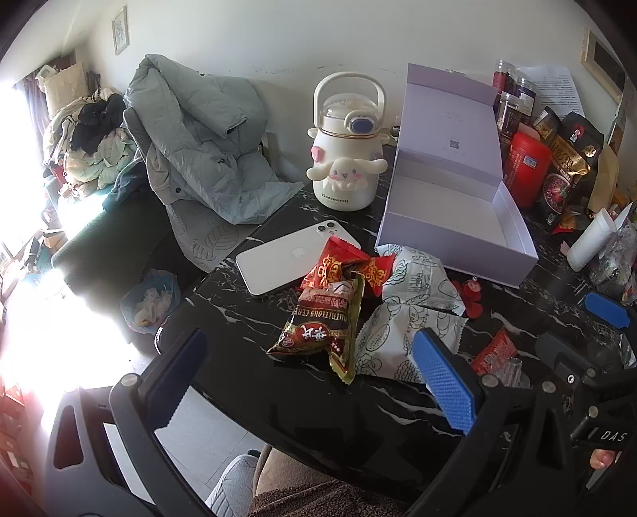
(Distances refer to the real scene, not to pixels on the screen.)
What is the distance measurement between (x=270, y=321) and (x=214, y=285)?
8.6 centimetres

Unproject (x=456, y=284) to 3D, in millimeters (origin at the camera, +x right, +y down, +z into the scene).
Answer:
(180, 36, 264)

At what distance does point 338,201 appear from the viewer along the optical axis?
33.6cm

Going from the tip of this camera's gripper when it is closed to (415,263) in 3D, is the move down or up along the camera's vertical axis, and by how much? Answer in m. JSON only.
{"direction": "up", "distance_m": 0.027}

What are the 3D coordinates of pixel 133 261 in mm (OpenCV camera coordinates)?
(-710, 27, 790)

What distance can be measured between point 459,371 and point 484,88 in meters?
0.62

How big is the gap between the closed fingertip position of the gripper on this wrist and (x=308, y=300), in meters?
0.07

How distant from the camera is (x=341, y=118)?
25.8cm

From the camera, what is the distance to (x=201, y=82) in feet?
1.98

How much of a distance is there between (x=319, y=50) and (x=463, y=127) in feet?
1.74

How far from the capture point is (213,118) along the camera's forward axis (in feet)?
2.08

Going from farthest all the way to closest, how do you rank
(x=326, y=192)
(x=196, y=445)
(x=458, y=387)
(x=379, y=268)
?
(x=196, y=445), (x=326, y=192), (x=379, y=268), (x=458, y=387)

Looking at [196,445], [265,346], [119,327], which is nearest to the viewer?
[265,346]

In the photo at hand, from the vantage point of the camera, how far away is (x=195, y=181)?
24.59 inches

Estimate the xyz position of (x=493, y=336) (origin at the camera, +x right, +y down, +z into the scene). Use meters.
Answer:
(0.208, 0.093, 0.210)

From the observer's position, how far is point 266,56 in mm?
674

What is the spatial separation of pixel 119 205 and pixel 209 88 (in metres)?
0.52

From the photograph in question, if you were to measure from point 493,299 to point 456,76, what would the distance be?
1.610 ft

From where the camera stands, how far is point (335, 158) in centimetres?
29.0

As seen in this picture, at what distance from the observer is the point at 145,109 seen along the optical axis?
49.5cm

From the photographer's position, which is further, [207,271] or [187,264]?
[187,264]

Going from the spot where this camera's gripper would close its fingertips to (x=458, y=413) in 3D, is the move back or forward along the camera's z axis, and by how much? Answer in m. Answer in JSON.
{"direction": "back", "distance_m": 0.072}

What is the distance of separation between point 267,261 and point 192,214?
55.6cm

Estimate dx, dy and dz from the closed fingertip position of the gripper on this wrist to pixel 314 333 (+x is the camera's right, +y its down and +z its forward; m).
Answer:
(0.003, 0.026, 0.050)

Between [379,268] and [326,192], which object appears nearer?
[379,268]

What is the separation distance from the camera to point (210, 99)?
2.023 ft

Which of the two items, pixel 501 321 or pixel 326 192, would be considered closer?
pixel 501 321
